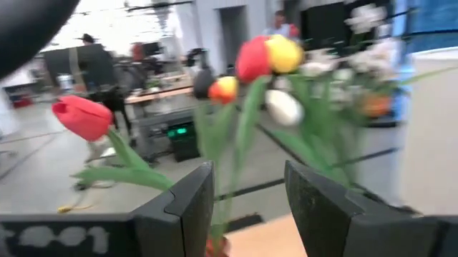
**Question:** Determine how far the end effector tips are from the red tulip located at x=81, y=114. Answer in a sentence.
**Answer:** From the fingertips, the distance to the red tulip located at x=81, y=114 comes to 16.9 centimetres.

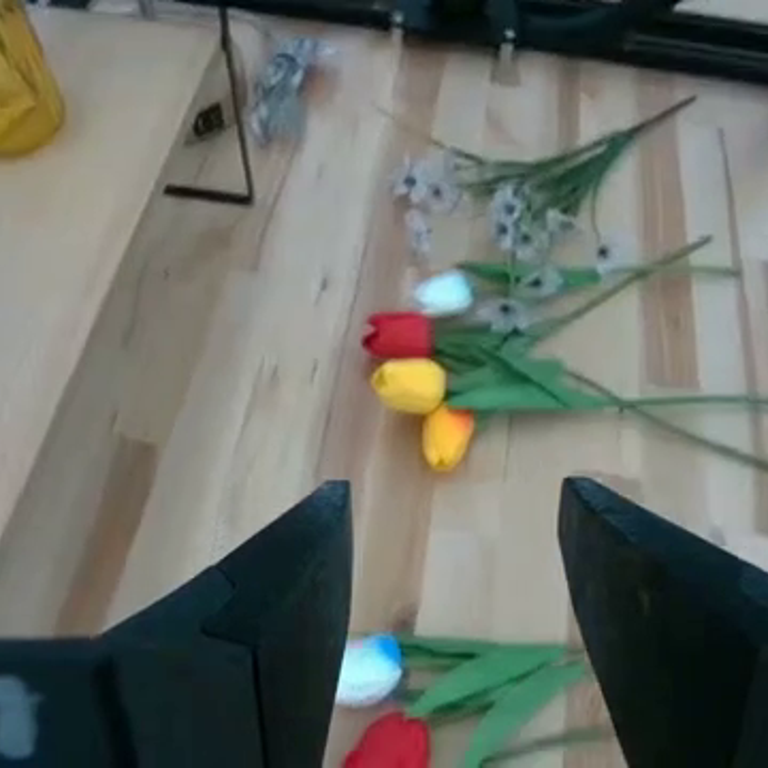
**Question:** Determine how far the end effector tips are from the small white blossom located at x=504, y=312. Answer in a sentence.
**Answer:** From the fingertips, the distance to the small white blossom located at x=504, y=312 comes to 39.1 centimetres.

